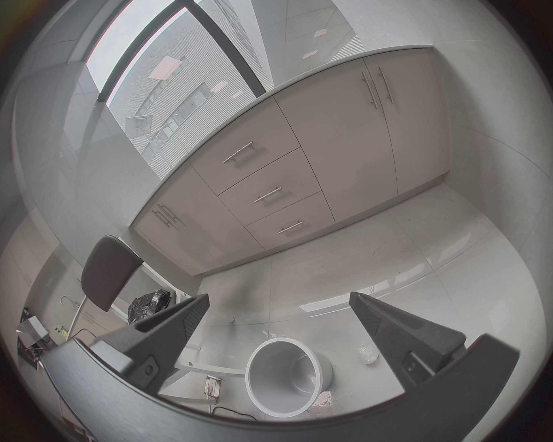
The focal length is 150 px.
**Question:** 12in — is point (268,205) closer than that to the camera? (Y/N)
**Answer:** N.

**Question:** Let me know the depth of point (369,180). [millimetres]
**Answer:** 612

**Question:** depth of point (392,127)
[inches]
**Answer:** 17.8

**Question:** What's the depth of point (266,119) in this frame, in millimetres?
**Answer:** 484

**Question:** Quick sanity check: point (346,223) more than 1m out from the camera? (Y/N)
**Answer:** N.

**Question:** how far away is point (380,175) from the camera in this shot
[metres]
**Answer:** 0.592

